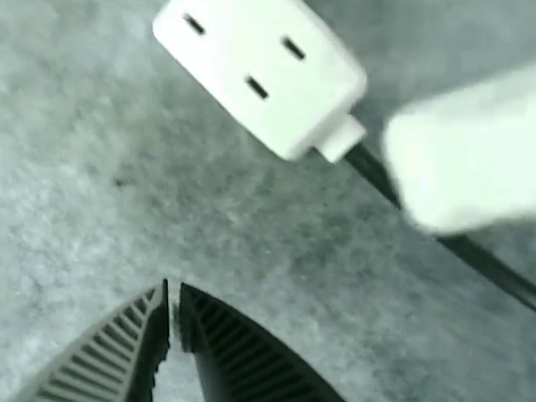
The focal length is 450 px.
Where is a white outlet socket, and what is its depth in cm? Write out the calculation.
Pixel: (259, 67)
Endpoints: (227, 111), (320, 18)
Apparent size = √((320 - 227)² + (111 - 18)²) = 132 px
True size ≈ 2.9 cm
Distance from the camera = focal length · true size / apparent size = 450 · 2.9 / 132 = 9.9 cm
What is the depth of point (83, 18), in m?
0.133
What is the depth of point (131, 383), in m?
0.088
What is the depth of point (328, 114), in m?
0.105
